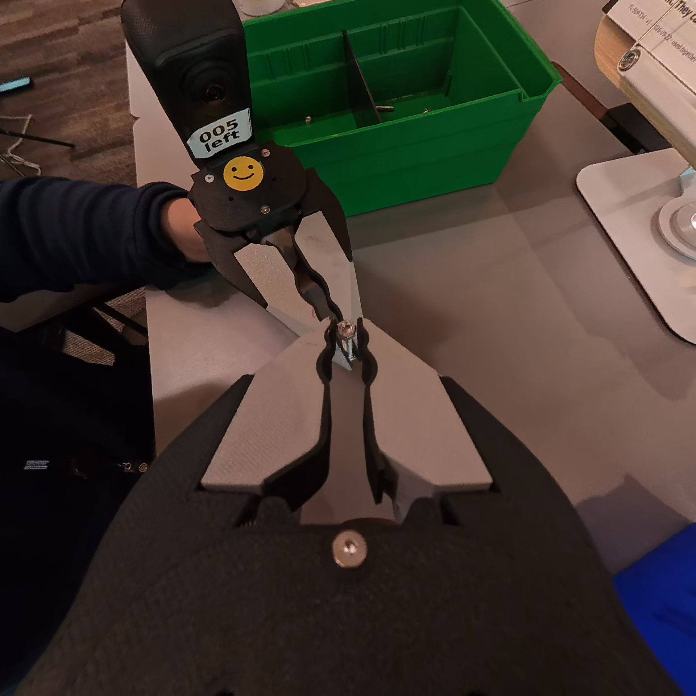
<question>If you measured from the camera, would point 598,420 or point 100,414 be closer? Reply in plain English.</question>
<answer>Should be point 598,420.</answer>
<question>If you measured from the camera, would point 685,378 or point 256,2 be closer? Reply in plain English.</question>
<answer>Should be point 685,378.</answer>
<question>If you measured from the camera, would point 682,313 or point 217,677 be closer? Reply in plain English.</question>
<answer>Should be point 217,677.</answer>
